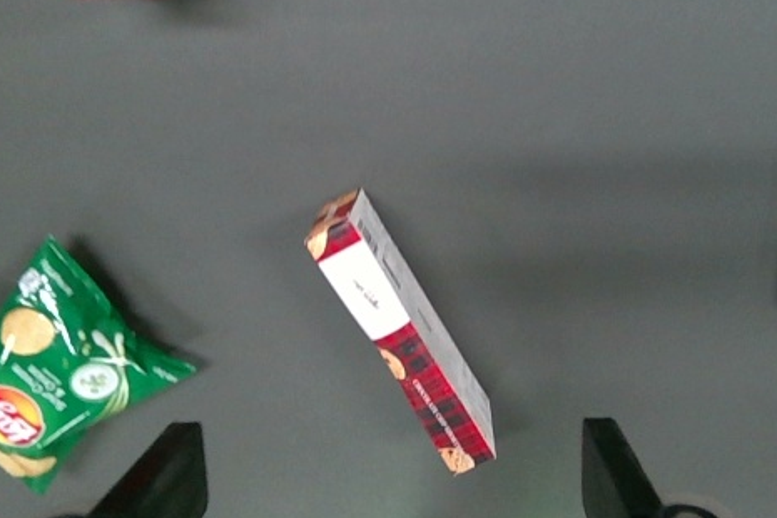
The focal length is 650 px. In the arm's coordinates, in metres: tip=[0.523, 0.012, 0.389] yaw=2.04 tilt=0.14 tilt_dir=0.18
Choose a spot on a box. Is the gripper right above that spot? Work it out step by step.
Box: at (351, 246)
Spot straight below the gripper: (436, 141)
Error right in the image ≈ -0.059 m
Error up in the image ≈ -0.062 m
Image right, in the arm's axes = (cos(yaw), sin(yaw)) = (cos(2.04), sin(2.04)) = (-0.452, 0.892)
Image up, in the arm's axes = (-sin(yaw), cos(yaw)) = (-0.892, -0.452)
Move = error right × image right + error up × image up = -0.059 × (-0.452, 0.892) + (-0.062) × (-0.892, -0.452) = (0.082, -0.025) m
New position = tip + move = (0.523, 0.012) + (0.082, -0.025) = (0.605, -0.013) m
Length of the move = √(0.082² + (-0.025)²) = 0.086 m
Lined up (within 0.02 m)? 0.086 ≥ 0.02, so no
